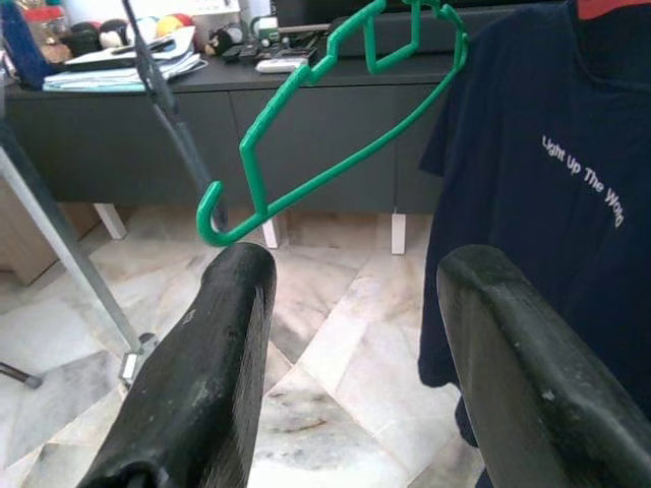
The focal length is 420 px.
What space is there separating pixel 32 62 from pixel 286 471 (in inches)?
45.58

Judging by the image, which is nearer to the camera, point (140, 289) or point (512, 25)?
point (512, 25)

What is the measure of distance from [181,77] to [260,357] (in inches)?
42.45

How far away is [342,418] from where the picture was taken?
881 millimetres

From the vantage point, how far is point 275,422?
88.6 centimetres

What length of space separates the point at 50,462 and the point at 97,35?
3.818 feet

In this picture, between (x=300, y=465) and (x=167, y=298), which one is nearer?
(x=300, y=465)

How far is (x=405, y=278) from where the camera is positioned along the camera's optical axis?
1.196 meters

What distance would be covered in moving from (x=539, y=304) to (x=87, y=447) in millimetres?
1069

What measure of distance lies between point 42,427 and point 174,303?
416mm

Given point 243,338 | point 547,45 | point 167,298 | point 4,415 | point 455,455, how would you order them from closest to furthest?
1. point 243,338
2. point 547,45
3. point 455,455
4. point 4,415
5. point 167,298

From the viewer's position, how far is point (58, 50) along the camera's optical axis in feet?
3.865

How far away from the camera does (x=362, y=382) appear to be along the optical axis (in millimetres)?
943

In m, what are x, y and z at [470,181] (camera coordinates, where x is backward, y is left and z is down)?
(-0.497, -0.168, -0.075)

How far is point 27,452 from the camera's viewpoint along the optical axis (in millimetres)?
883

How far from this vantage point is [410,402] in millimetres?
896

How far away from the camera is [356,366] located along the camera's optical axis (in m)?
0.979

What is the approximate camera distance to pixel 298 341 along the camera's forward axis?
3.463 feet

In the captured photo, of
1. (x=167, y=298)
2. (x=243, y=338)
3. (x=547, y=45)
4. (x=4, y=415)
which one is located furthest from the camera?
(x=167, y=298)

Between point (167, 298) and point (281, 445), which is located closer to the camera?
point (281, 445)

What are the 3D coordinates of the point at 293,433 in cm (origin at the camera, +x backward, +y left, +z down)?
(-86.4, 7.8, 39.7)

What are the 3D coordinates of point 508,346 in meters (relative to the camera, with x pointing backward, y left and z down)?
(-0.068, -0.029, 0.017)

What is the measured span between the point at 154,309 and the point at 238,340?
4.064ft
